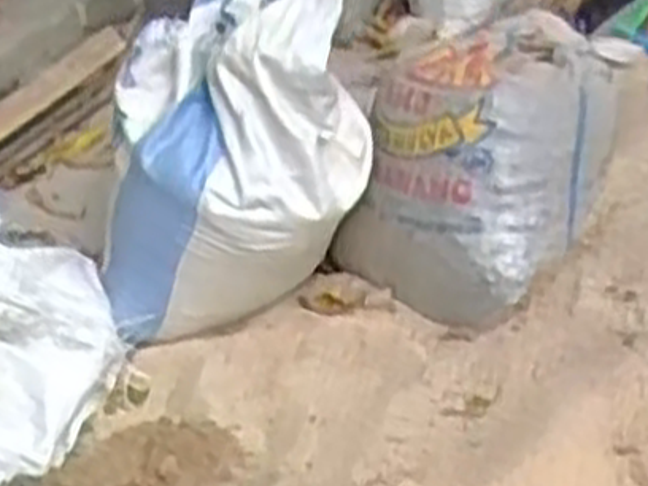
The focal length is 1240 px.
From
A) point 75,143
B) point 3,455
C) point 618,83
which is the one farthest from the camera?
point 75,143

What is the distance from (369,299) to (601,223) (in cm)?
33.4

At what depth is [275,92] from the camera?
61.59 inches

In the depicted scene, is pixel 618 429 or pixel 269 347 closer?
pixel 618 429

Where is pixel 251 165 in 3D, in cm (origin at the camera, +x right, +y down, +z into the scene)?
(-9.0, -9.7, 157.4)

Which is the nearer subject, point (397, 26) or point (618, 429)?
point (618, 429)

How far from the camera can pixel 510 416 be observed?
1.459m

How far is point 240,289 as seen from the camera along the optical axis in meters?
1.678

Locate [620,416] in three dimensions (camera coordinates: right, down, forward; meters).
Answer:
(0.336, 0.198, 1.393)

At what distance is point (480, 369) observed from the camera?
155.9 cm

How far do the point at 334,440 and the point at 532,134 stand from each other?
494 millimetres

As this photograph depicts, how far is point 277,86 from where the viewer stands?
61.54 inches

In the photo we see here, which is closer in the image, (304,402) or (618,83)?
(304,402)

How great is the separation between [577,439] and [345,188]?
1.560 ft

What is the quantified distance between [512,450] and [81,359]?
0.571 meters

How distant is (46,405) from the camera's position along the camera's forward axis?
1.577 meters

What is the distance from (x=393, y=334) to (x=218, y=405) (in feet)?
0.801

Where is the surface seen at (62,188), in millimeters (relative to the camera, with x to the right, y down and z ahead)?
(-435, -93, 2135)

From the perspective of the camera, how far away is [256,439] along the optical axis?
155.3 cm

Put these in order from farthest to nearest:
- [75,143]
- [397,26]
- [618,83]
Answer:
[397,26] > [75,143] > [618,83]

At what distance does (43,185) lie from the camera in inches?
84.57

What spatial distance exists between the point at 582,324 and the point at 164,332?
55.9 cm

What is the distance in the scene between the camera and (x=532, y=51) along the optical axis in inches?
69.68
